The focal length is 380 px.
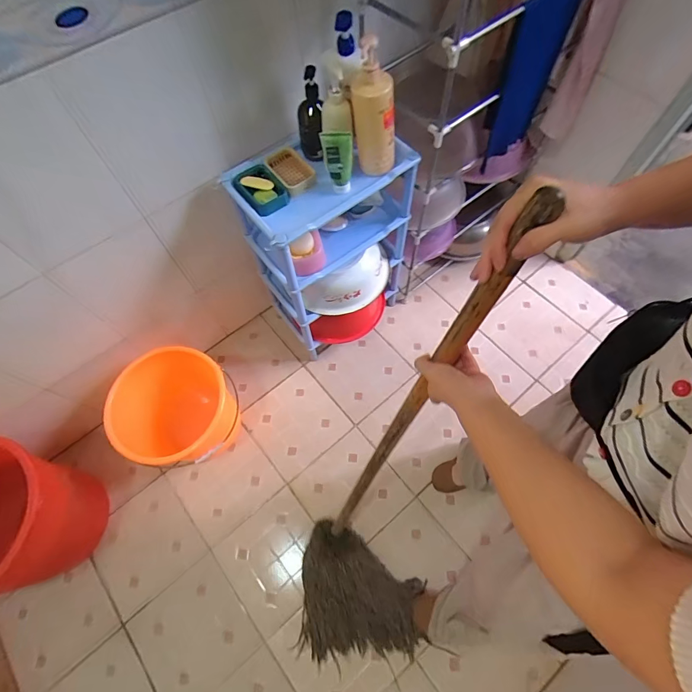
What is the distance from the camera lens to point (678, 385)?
0.281 metres

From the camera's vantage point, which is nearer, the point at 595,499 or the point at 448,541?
the point at 595,499

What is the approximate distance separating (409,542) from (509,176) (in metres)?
1.201

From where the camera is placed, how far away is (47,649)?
1065mm

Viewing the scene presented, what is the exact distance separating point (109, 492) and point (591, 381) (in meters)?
1.351

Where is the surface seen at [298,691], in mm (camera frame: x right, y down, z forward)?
(-128, 930, 1020)

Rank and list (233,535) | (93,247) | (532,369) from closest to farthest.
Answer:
1. (93,247)
2. (233,535)
3. (532,369)

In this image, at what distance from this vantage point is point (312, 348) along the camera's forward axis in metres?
1.308

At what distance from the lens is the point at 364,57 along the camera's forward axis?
0.694 meters

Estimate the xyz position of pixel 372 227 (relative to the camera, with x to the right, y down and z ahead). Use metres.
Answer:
(0.075, -0.335, 1.075)

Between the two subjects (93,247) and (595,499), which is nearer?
(595,499)

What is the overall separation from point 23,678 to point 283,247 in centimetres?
135.2

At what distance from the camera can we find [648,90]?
120.6 centimetres

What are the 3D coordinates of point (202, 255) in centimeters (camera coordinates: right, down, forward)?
(-41.0, -26.0, 108.6)

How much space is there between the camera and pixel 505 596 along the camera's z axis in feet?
1.981

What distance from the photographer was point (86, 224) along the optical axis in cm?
80.7

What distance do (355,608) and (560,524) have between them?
3.123 feet

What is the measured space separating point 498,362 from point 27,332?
139.8 centimetres

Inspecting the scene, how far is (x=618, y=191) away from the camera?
341 millimetres

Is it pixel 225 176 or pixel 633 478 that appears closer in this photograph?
pixel 633 478

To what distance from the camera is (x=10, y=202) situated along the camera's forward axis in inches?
27.69

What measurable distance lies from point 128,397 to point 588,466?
3.569 feet

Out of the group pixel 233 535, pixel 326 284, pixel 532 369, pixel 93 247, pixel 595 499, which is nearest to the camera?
pixel 595 499
